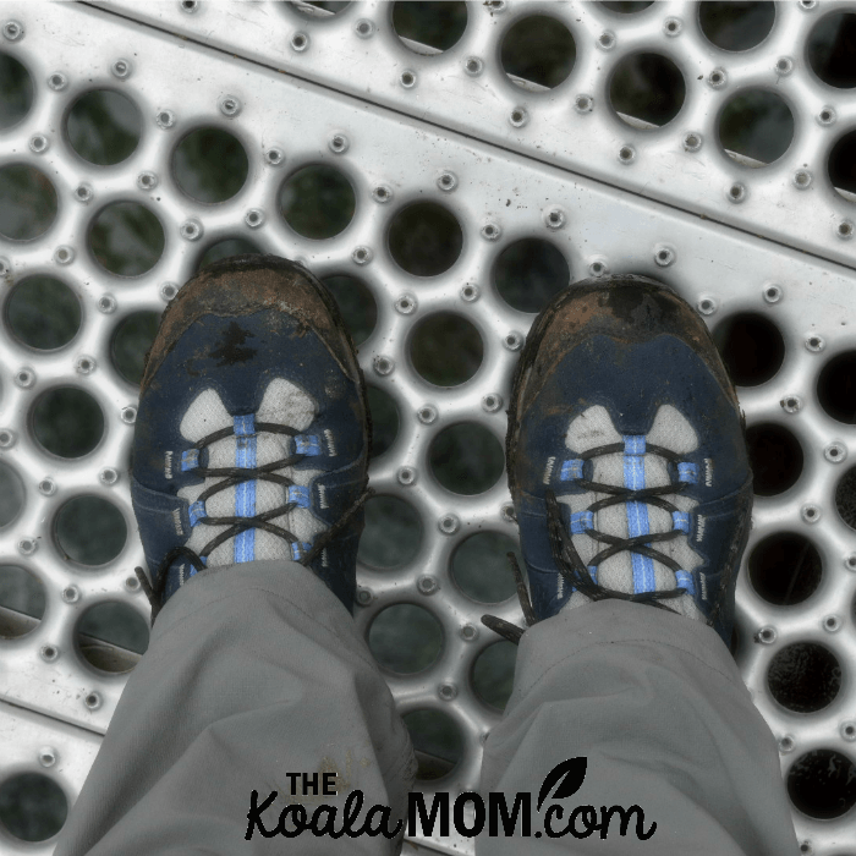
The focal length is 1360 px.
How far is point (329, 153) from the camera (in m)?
0.633
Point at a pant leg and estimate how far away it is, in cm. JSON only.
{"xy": [640, 736], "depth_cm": 52.3}
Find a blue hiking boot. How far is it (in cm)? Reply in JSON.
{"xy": [626, 456], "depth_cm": 62.7}
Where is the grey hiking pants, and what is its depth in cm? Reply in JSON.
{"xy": [343, 720], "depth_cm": 53.7}
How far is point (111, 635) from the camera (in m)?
0.705
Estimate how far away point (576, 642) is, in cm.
56.7
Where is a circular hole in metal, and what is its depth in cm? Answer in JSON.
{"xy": [531, 274], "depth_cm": 65.5}
